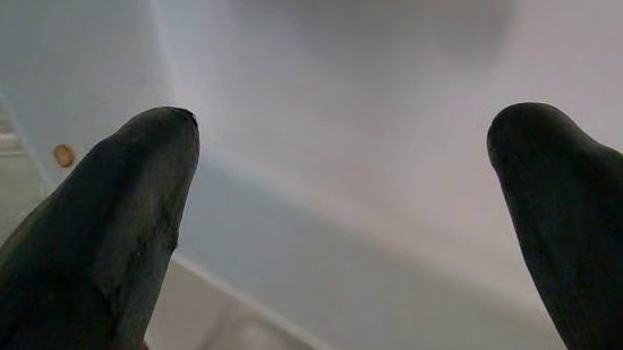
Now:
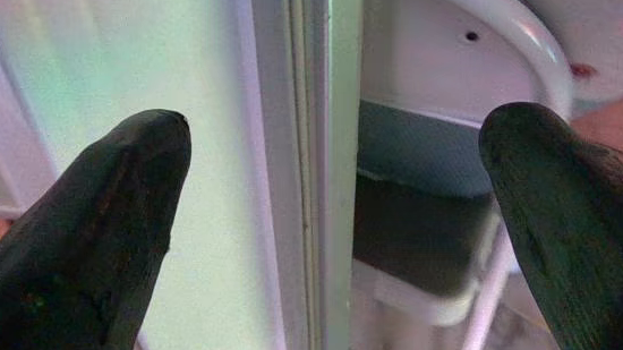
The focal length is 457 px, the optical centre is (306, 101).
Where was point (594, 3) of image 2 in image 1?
out of view
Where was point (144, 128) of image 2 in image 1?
on the gripper
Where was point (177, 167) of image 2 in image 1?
on the gripper
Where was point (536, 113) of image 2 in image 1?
on the gripper
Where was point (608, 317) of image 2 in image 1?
on the gripper
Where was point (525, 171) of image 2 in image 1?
on the gripper
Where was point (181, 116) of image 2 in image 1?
on the gripper
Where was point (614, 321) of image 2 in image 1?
on the gripper
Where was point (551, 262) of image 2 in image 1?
on the gripper
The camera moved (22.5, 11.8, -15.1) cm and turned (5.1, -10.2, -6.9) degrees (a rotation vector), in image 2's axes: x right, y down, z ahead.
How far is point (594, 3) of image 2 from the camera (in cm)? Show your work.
In image 1: out of view, so can't triangulate
Depth ≈ 25.6 cm
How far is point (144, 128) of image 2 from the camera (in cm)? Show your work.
In image 1: it moves with the camera, so can't triangulate
Depth ≈ 8.3 cm
